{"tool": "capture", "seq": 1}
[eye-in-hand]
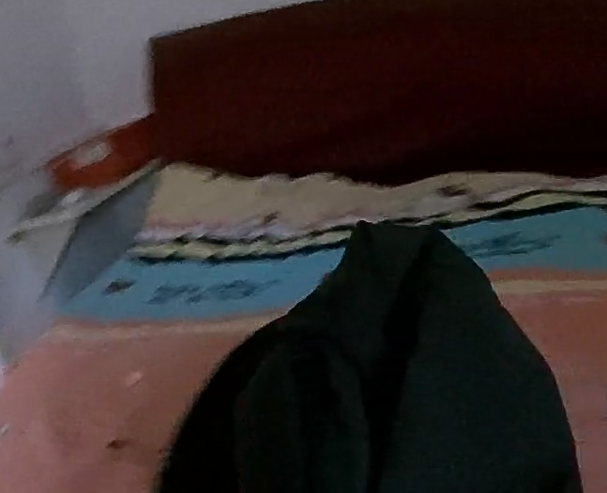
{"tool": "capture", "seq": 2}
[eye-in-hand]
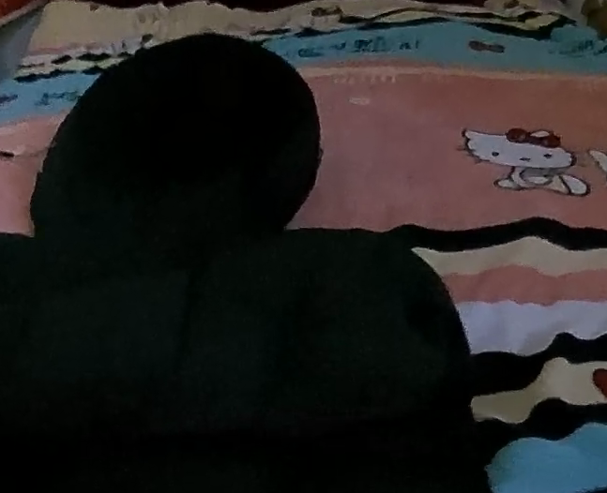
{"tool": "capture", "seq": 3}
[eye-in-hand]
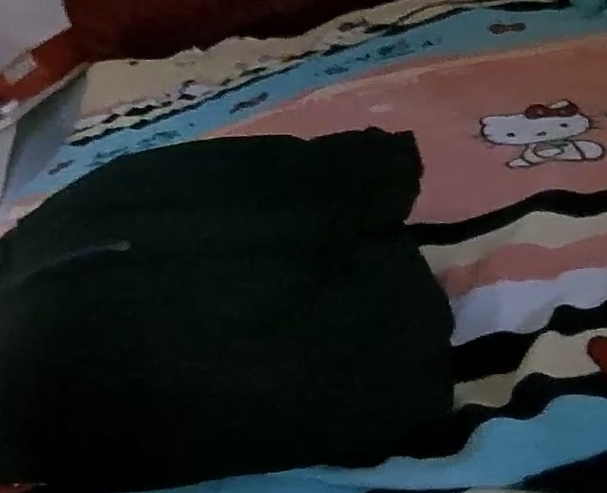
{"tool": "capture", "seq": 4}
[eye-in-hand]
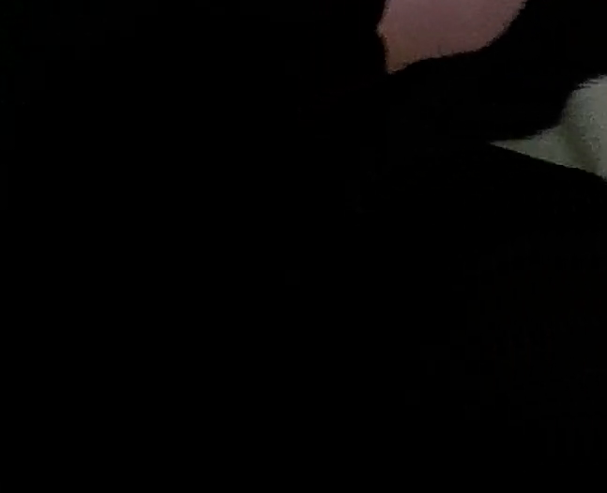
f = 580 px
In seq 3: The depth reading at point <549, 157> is 0.60 meters.
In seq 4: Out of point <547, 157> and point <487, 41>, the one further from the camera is point <487, 41>.
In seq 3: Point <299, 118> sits 0.97 meters from the camera.
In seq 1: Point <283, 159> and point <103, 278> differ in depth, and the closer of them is point <103, 278>.
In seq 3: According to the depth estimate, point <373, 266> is 0.39 meters from the camera.
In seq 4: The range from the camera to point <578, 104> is 0.12 meters.
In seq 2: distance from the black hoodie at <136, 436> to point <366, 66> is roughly 0.89 meters
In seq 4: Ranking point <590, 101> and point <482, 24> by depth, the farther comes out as point <482, 24>.
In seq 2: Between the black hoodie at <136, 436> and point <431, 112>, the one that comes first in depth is the black hoodie at <136, 436>.
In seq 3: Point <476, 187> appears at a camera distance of 0.60 meters.
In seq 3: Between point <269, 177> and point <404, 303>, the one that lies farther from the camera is point <269, 177>.
